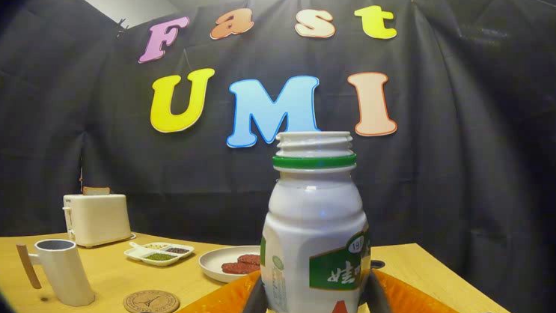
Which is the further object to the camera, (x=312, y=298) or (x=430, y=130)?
(x=430, y=130)

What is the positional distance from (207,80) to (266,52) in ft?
0.989

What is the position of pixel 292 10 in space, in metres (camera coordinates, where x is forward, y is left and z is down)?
(1.062, -0.031, -0.868)

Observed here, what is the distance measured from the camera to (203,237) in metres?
0.930

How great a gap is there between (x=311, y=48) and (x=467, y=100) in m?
0.694

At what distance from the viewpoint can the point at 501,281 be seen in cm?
40.8

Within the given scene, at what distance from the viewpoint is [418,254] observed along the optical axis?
1.535 feet

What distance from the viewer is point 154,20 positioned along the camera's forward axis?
1.313m

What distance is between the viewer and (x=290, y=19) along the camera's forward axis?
1.048m

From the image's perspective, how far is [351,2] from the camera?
1.023 m

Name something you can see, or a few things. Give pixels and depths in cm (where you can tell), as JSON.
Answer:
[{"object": "divided dish", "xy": [159, 253], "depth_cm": 52.9}, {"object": "white cup", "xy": [64, 272]}, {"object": "bottle", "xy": [315, 256], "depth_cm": 9.2}, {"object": "round cork coaster", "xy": [151, 302], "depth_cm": 26.8}, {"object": "plate", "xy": [227, 263], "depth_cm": 46.1}, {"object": "white toaster", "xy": [97, 219]}]

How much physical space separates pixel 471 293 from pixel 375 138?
728mm

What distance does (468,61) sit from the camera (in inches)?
25.28

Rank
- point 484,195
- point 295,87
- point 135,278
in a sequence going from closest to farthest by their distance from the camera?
1. point 135,278
2. point 484,195
3. point 295,87

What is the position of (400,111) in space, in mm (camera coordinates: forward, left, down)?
(871, -475, -213)

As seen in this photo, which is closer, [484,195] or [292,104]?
[484,195]

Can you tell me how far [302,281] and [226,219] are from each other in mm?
881

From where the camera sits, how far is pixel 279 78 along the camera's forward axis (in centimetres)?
98.2
